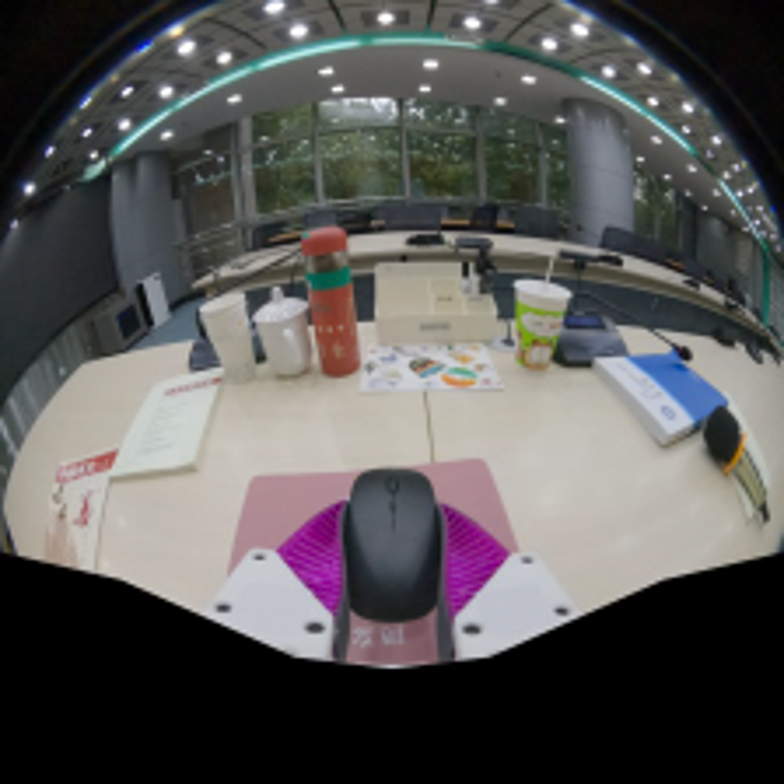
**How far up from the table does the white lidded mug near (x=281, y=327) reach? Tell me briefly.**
It's 4.7 inches tall.

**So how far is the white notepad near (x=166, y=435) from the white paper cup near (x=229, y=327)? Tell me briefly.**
Approximately 7.7 inches.

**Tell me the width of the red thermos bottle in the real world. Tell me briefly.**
About 2.6 inches across.

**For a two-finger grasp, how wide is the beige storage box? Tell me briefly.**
Approximately 8.6 inches.

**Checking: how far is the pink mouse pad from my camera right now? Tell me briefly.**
Roughly 10.8 inches.

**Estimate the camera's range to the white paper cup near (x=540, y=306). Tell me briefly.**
Looks like 15.2 inches.

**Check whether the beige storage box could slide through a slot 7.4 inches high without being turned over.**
yes

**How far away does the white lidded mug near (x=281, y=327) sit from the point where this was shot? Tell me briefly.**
That's 16.7 inches.

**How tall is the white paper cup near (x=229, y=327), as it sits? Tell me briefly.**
Its top is 5.5 inches up.

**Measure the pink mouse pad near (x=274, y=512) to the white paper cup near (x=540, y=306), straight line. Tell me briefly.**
Looks like 16.7 inches.

